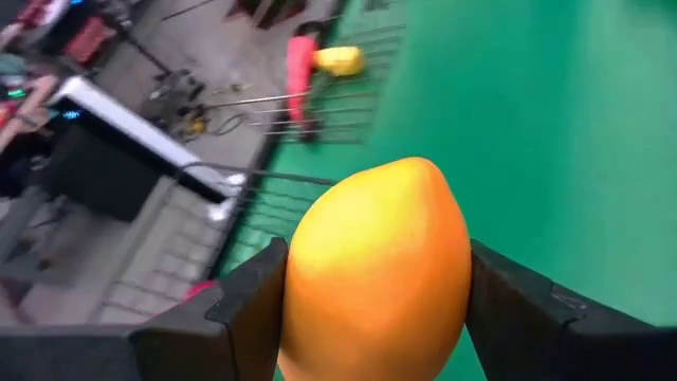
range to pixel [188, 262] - 488 millimetres
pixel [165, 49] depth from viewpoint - 3522 millimetres
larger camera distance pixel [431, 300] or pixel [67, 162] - pixel [67, 162]
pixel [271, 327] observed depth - 88 millimetres
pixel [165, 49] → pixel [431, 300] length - 4192 millimetres
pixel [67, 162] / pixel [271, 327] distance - 2732 millimetres
